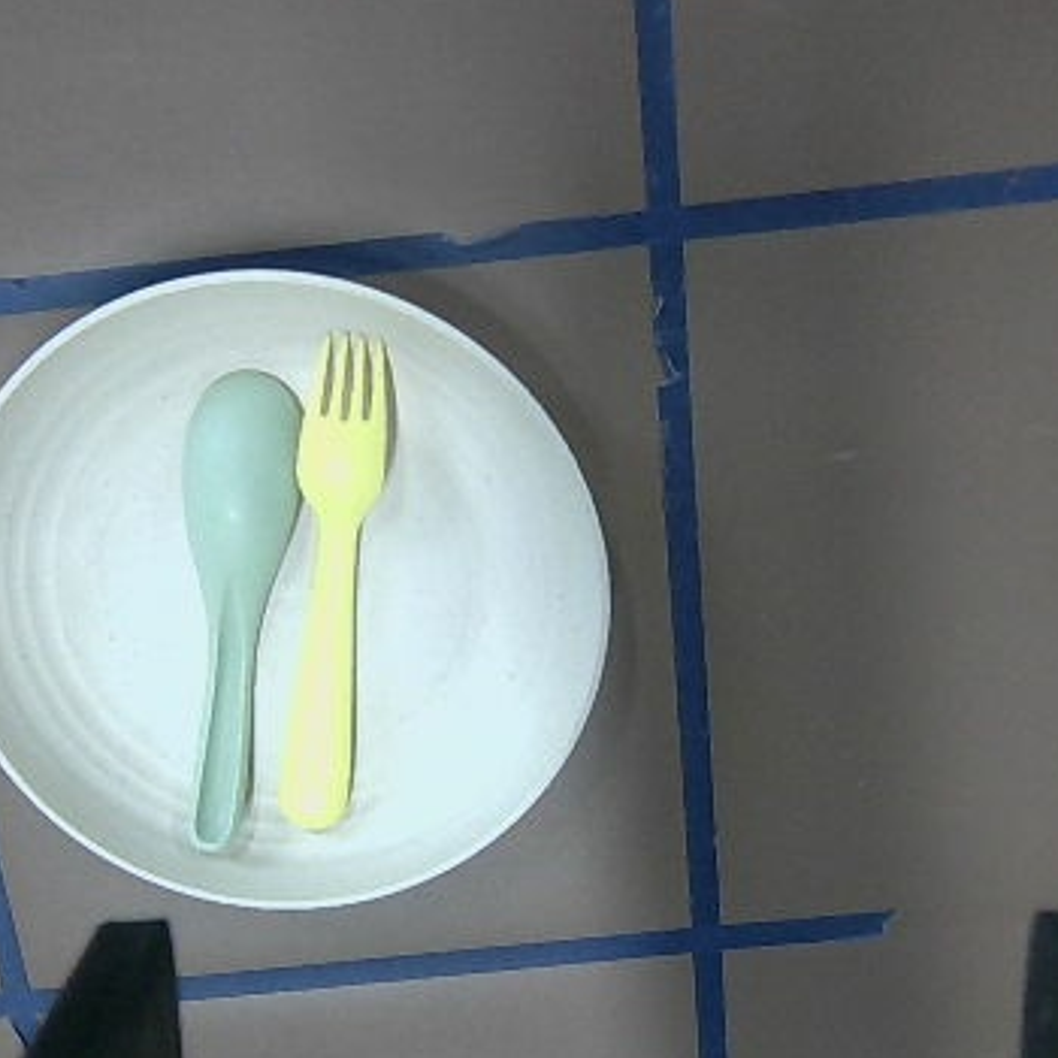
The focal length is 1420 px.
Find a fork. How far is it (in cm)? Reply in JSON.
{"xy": [331, 615], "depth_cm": 43.4}
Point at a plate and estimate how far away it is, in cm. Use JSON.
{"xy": [479, 657], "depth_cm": 44.9}
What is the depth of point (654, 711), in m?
0.461
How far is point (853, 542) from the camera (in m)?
0.442
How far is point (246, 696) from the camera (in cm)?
45.2
